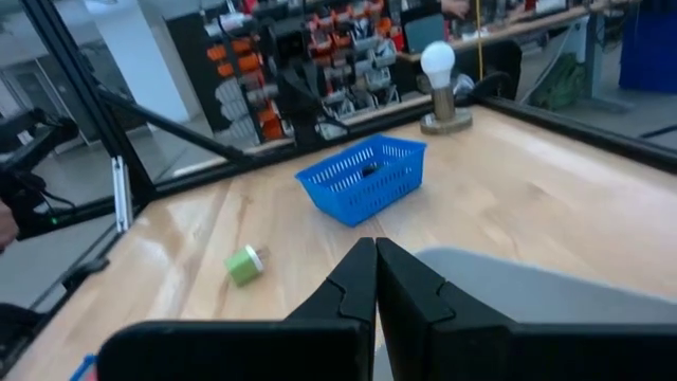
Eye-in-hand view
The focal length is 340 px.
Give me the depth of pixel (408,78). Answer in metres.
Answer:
2.256 metres
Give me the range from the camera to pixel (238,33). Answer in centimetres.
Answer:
229.6 centimetres
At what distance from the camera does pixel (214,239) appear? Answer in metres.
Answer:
0.491 metres
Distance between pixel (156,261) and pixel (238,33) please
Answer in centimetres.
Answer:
220.5 centimetres
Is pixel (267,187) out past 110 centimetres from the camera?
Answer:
nope
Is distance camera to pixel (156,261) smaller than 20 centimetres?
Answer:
nope
